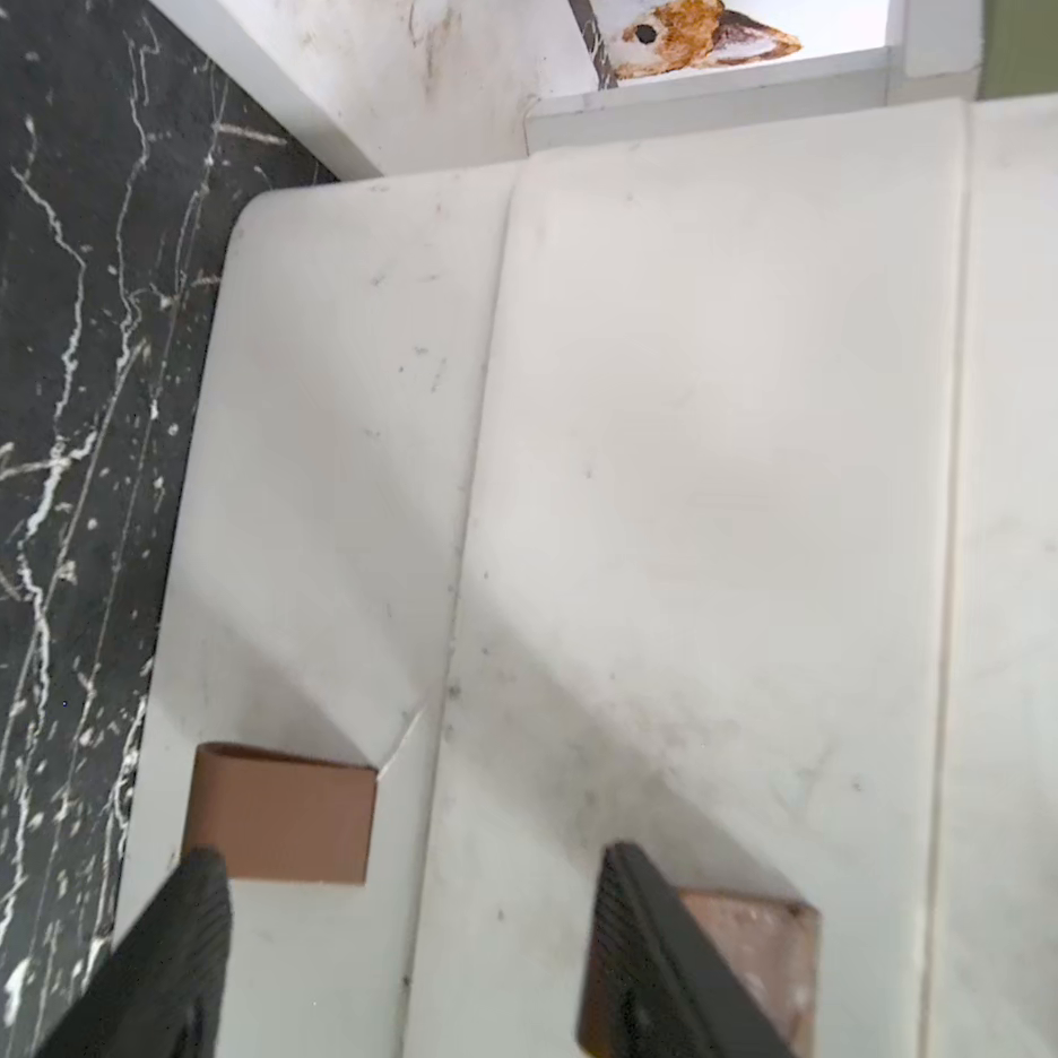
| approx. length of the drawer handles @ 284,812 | 3.4cm |
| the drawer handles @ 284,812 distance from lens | 14.1cm |
